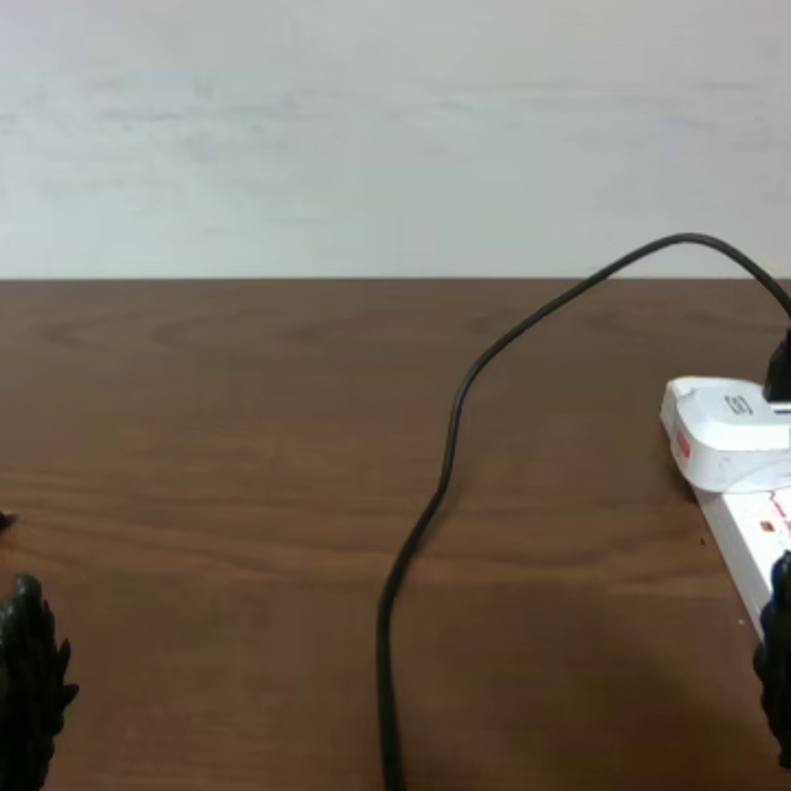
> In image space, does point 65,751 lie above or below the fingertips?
Below.
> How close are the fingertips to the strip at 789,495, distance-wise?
0.290 metres.
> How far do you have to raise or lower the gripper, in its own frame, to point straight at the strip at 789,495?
Down 0.105 metres.
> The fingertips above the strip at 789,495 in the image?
No.
